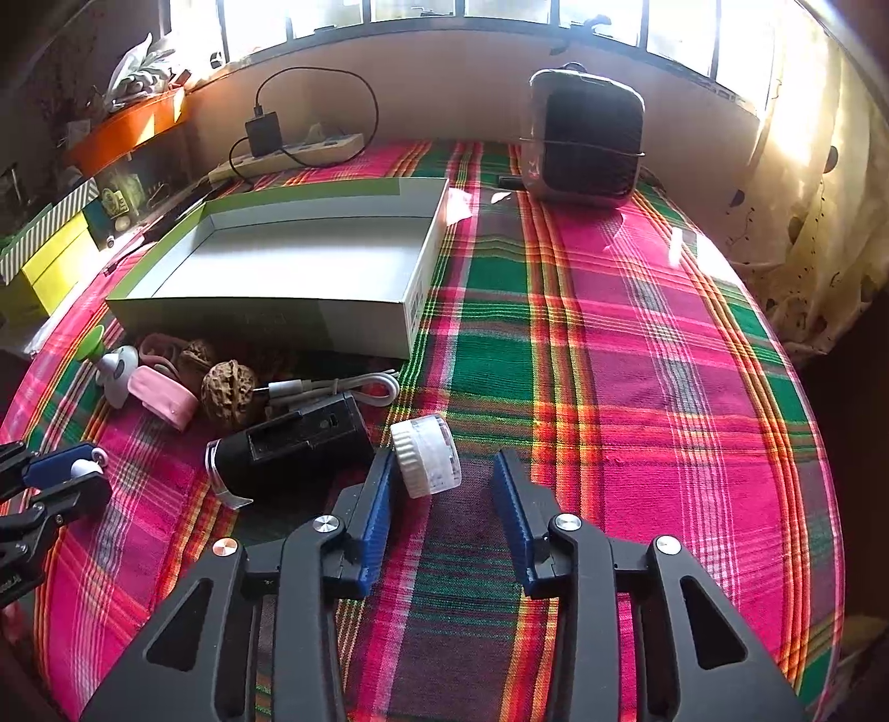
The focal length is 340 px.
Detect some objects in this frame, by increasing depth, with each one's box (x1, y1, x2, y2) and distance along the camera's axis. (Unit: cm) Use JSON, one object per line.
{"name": "white plastic bottle cap", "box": [391, 414, 462, 498], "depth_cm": 10.4}
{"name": "pink plastic object", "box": [128, 366, 199, 432], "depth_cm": 12.3}
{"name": "white usb cable", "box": [254, 369, 400, 407], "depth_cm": 13.3}
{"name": "green and white box", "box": [107, 178, 448, 358], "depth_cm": 21.0}
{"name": "black mesh case", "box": [522, 68, 645, 207], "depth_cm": 22.1}
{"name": "black power adapter", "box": [245, 105, 283, 158], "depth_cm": 36.8}
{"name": "white power strip", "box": [208, 134, 364, 187], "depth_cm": 36.8}

